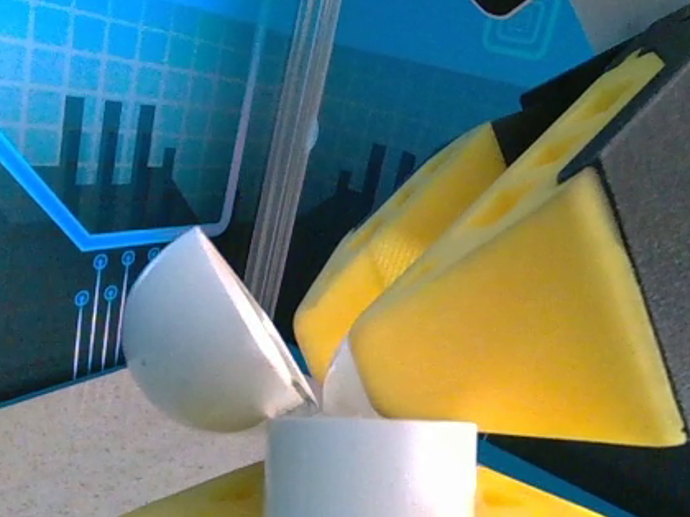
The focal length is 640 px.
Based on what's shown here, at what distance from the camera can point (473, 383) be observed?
0.267 ft

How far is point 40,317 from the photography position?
647mm

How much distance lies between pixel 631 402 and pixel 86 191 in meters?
0.648

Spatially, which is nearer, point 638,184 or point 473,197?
point 638,184

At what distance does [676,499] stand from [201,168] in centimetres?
64.8

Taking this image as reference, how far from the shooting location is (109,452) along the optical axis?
1.916 ft

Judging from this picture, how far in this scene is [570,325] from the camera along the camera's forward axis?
0.245ft

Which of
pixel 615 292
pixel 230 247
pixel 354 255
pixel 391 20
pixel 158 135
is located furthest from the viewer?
pixel 230 247

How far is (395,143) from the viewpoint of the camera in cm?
79.7

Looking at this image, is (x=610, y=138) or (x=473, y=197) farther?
(x=473, y=197)

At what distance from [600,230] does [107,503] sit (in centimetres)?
54.2

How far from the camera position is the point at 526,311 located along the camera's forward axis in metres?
0.076

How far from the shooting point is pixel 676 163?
0.075 metres

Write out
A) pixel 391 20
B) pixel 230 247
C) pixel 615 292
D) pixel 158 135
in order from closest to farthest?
pixel 615 292 < pixel 158 135 < pixel 391 20 < pixel 230 247

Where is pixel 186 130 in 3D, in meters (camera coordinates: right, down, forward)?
(-0.179, -0.145, 0.729)

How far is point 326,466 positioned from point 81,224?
655mm

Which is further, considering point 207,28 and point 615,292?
point 207,28

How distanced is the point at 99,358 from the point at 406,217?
67.9 cm

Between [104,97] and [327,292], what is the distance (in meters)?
0.579

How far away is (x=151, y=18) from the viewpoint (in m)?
0.643

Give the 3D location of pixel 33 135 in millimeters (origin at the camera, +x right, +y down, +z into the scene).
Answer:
(-280, -111, 580)

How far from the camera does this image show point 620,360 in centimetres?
7.4

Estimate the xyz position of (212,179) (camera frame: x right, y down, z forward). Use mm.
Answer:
(-162, -96, 789)
